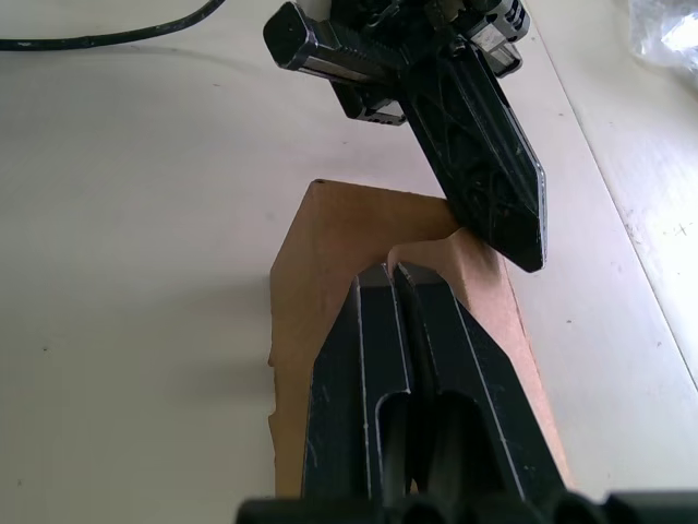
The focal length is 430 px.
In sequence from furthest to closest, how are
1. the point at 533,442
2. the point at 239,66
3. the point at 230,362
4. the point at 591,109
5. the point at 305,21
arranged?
the point at 591,109
the point at 239,66
the point at 230,362
the point at 305,21
the point at 533,442

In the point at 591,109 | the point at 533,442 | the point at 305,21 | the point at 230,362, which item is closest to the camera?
the point at 533,442

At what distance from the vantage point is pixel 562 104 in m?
0.296

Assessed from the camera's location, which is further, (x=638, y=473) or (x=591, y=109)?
(x=591, y=109)

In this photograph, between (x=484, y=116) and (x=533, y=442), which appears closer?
(x=533, y=442)

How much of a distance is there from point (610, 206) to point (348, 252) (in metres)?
0.222

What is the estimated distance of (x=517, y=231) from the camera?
0.124 m

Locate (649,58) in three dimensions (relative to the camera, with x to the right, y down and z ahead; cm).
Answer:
(25.1, -17.1, 35.6)

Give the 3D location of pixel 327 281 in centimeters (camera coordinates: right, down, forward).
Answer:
(-0.5, 0.5, 11.2)

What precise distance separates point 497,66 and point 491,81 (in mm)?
40

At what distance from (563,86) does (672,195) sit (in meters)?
0.105

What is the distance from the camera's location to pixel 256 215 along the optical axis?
0.594 ft

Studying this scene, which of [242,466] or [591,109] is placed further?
[591,109]

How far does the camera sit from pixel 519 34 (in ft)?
0.473

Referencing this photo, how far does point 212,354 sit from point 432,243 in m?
0.085

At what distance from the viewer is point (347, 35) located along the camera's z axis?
11.8 centimetres

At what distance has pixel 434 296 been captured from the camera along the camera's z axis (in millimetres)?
78

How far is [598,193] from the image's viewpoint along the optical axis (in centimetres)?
26.8

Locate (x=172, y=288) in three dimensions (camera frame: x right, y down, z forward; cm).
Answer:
(-6.4, 0.9, 15.7)

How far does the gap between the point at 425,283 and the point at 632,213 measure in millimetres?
249

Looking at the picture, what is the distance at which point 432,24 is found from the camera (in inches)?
5.06

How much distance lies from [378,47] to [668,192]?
26.2 cm

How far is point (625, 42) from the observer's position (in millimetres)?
357
